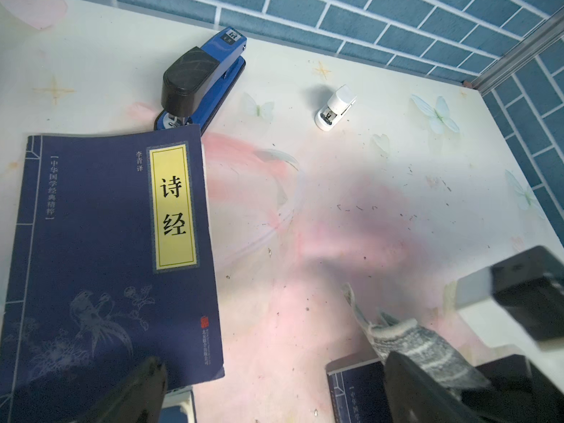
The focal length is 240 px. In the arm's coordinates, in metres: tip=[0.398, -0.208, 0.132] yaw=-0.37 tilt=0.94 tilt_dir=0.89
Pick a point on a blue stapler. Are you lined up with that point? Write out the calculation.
Blue stapler: pixel (199, 80)
Where the gripper would land if it went straight down: (225, 347)
Offset right in the image ≈ -0.044 m
Offset up in the image ≈ 0.186 m
Image right, in the arm's axes = (cos(yaw), sin(yaw)) = (cos(-0.37), sin(-0.37)) = (0.932, -0.362)
Image up, in the arm's axes = (-sin(yaw), cos(yaw)) = (0.362, 0.932)
Move = offset right * image right + offset up * image up = -0.044 * (0.932, -0.362) + 0.186 * (0.362, 0.932) = (0.026, 0.189) m
Target = tip + move = (0.398, -0.208) + (0.026, 0.189) = (0.424, -0.019) m
Length of the move = sqrt(0.026^2 + 0.189^2) = 0.191 m
Lined up (within 0.02 m)? 0.191 >= 0.02, so no
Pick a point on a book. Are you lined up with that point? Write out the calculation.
Book: pixel (112, 292)
Where the gripper would land if it went straight down: (225, 347)
Offset right in the image ≈ -0.080 m
Offset up in the image ≈ 0.034 m
Image right, in the arm's axes = (cos(yaw), sin(yaw)) = (cos(-0.37), sin(-0.37)) = (0.932, -0.362)
Image up, in the arm's axes = (-sin(yaw), cos(yaw)) = (0.362, 0.932)
Move = offset right * image right + offset up * image up = -0.080 * (0.932, -0.362) + 0.034 * (0.362, 0.932) = (-0.062, 0.061) m
Target = tip + move = (0.398, -0.208) + (-0.062, 0.061) = (0.336, -0.147) m
Length of the move = sqrt((-0.062)^2 + 0.061^2) = 0.087 m
Lined up (within 0.02 m)? 0.087 >= 0.02, so no
